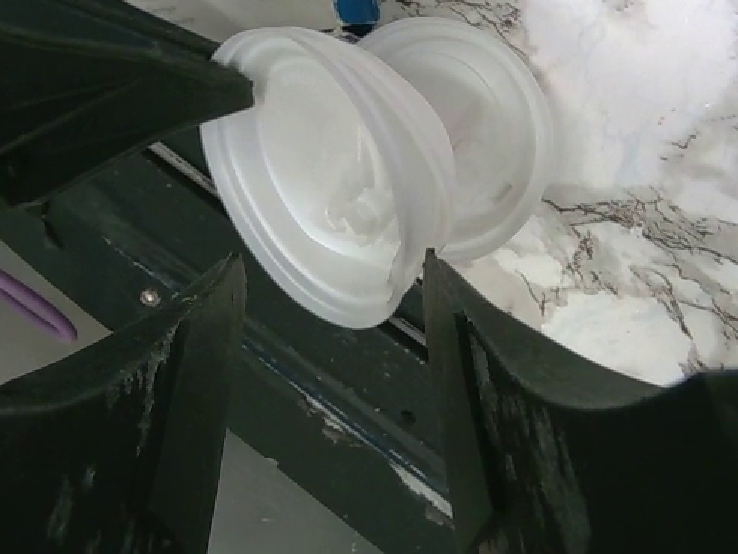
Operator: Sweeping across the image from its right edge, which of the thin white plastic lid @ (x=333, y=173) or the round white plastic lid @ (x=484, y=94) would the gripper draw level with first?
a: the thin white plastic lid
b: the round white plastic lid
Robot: b
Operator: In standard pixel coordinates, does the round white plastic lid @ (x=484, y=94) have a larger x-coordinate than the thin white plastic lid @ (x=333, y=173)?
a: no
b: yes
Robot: b
